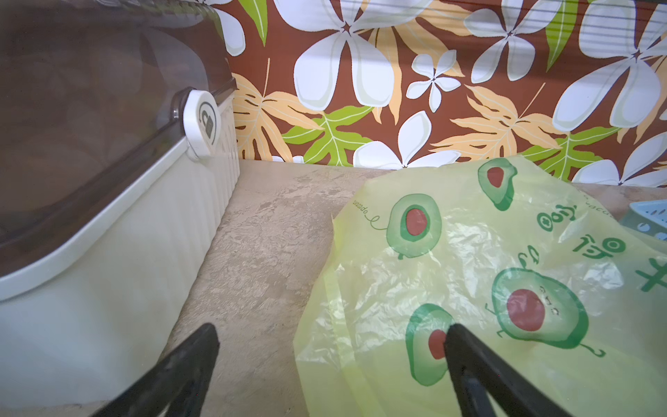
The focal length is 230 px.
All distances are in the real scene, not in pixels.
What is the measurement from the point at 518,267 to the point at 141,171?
27.1 cm

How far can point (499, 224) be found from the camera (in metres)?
0.189

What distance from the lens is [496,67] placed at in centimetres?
41.7

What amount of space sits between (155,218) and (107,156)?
0.151 feet

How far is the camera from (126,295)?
0.445 ft

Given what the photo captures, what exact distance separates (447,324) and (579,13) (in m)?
0.528

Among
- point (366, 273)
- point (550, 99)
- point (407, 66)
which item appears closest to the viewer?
point (366, 273)

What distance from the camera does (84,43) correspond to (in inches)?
4.47

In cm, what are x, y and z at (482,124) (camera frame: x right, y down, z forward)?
(30.4, -15.4, 47.1)

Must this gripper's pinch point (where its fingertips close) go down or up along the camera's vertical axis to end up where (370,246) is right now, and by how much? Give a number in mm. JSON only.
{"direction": "up", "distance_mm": 22}

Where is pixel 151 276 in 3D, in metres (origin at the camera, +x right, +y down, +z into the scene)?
(-0.123, 0.045, 0.159)

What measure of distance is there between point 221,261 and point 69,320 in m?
0.158

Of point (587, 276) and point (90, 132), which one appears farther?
point (587, 276)

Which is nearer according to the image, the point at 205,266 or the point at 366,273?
the point at 366,273

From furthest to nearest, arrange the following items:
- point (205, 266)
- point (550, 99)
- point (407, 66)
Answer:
point (550, 99), point (407, 66), point (205, 266)

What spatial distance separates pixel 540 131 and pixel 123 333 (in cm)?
68.0

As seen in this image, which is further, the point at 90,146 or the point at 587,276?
the point at 587,276

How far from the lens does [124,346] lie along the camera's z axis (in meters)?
0.141

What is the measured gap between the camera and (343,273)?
166 millimetres

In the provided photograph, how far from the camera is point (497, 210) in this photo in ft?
0.635

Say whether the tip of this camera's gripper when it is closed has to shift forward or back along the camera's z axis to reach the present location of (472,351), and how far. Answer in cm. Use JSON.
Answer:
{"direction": "back", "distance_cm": 1.7}

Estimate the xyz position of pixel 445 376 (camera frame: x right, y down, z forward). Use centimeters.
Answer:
(7.2, 10.1, 14.8)

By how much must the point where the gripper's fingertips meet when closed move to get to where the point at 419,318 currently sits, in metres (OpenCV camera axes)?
(0.059, 0.021, 0.063)

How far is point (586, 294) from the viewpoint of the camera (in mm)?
173

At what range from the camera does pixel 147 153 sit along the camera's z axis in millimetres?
151

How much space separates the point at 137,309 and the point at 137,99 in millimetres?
124

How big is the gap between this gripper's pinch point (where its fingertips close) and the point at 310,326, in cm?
5.9
